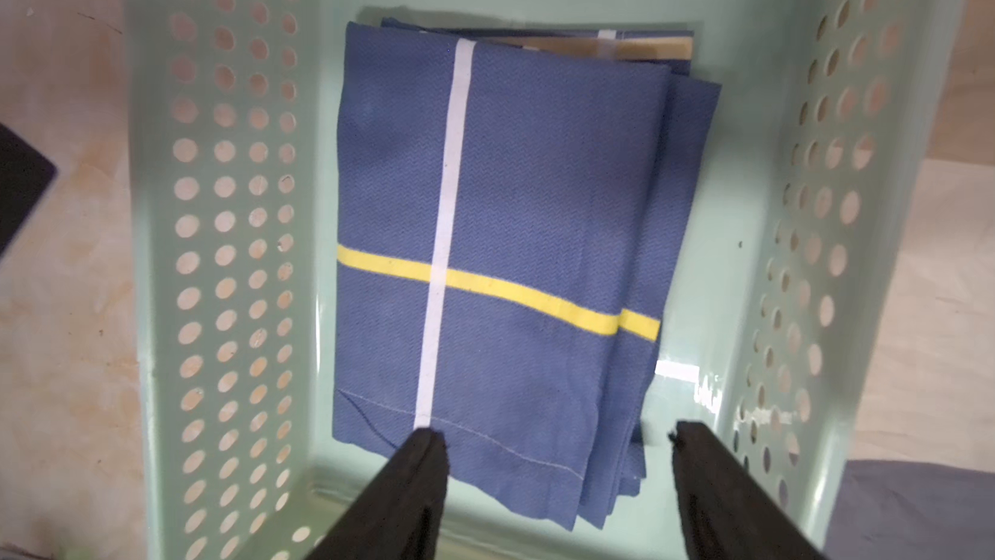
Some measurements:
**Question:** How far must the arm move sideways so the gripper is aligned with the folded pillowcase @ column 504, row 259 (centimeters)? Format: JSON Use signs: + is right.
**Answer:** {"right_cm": -2.2}

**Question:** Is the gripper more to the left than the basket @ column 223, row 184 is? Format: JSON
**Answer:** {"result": false}

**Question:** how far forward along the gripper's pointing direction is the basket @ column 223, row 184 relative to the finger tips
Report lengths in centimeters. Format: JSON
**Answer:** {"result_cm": 10.3}

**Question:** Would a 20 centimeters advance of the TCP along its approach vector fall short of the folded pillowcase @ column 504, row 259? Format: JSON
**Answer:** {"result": false}

